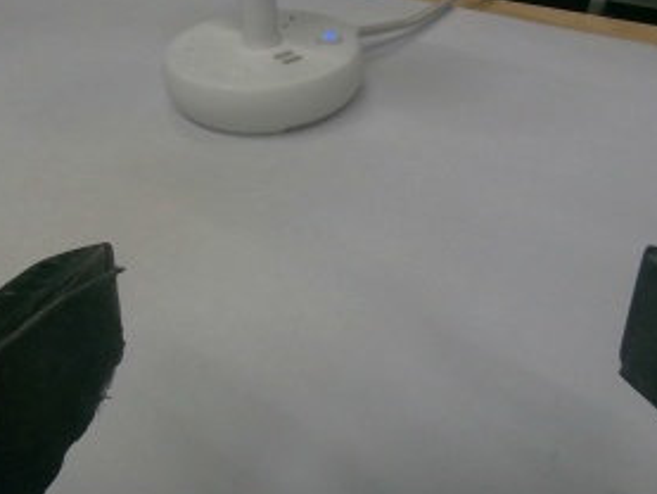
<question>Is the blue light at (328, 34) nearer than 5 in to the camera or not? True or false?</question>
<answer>False.</answer>
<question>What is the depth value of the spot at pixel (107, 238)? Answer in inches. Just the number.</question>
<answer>8.7</answer>
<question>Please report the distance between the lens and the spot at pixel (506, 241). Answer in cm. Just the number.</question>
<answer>21.5</answer>
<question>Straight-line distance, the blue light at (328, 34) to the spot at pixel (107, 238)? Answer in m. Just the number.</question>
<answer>0.171</answer>
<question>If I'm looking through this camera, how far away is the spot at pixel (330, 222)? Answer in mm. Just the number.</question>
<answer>225</answer>
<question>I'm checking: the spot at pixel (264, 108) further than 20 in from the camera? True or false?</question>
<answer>False.</answer>
